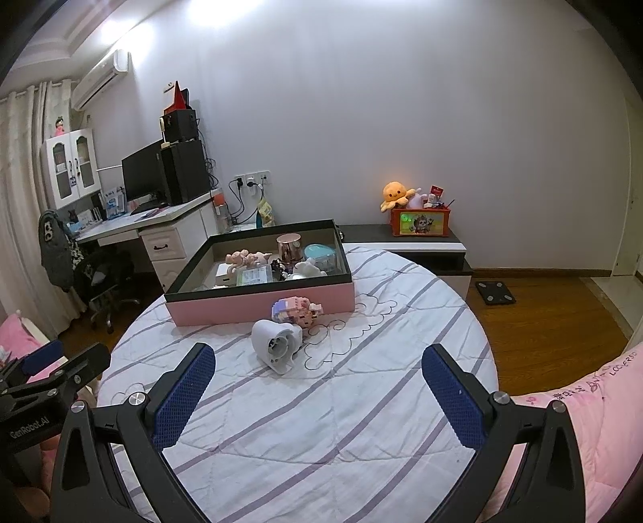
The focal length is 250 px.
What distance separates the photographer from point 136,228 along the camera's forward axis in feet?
3.772

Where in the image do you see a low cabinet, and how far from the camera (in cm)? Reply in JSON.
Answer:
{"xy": [422, 246], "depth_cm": 117.0}

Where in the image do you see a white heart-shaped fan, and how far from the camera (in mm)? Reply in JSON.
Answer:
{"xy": [275, 342], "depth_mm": 262}

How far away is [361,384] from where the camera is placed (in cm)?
23.2

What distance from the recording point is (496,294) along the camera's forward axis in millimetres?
1324

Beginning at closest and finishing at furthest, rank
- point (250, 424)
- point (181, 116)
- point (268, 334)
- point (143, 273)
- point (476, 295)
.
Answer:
point (250, 424), point (268, 334), point (181, 116), point (476, 295), point (143, 273)

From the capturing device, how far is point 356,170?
135.3 cm

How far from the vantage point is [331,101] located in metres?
1.160

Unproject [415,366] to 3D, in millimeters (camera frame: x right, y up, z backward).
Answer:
(107, -97, -240)

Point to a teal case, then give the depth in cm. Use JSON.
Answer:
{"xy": [320, 256], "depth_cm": 40.4}

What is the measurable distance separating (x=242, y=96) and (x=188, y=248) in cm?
98.9

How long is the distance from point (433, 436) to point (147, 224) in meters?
1.469

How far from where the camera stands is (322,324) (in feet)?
1.061

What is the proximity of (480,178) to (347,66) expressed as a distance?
1049 millimetres

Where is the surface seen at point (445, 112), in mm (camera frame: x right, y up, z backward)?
(751, 955, -1067)

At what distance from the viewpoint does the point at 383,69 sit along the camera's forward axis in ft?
3.293

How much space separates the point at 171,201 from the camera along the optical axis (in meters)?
1.247

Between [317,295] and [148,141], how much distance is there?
198.8cm

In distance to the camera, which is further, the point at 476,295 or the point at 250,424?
the point at 476,295

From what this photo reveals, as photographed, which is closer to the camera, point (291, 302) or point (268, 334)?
point (268, 334)
